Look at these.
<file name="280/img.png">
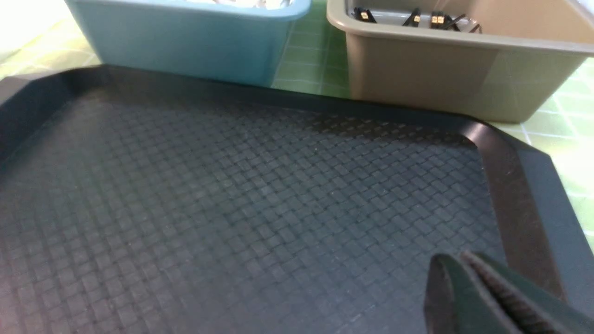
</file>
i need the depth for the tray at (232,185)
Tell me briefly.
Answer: Roughly 0.314 m from the viewpoint.
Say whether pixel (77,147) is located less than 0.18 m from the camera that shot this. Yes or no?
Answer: No.
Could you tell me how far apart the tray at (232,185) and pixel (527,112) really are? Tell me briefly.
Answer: Estimated: 0.278 m.
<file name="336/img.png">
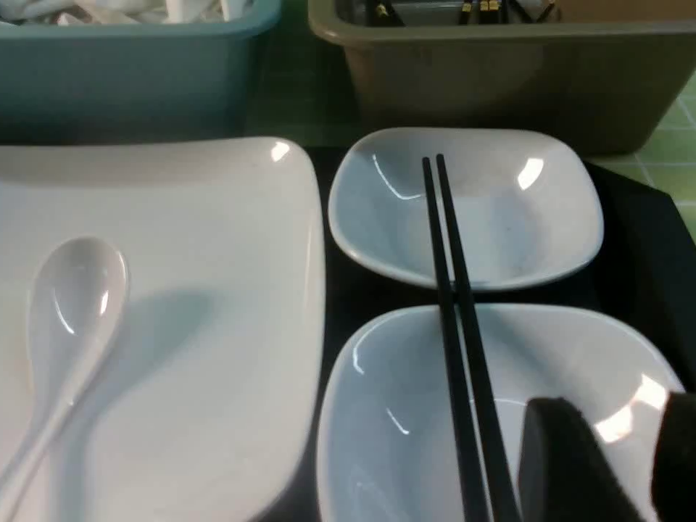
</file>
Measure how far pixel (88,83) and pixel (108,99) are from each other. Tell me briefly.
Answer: Straight line: 0.014 m.
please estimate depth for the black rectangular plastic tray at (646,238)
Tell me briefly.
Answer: Roughly 0.295 m.
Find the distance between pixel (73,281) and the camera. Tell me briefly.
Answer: Roughly 0.327 m.
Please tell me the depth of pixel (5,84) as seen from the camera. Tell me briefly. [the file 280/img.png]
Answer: About 0.339 m from the camera.
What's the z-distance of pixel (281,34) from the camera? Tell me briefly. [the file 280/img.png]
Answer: 0.358 m or so.
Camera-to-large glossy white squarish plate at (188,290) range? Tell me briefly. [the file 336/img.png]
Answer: Maybe 0.320 m.
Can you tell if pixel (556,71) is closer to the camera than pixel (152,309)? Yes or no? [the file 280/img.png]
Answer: No.
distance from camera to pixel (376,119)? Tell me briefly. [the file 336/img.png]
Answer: Maybe 0.371 m.
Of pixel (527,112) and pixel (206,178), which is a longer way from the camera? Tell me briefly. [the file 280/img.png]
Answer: Pixel (527,112), by depth.
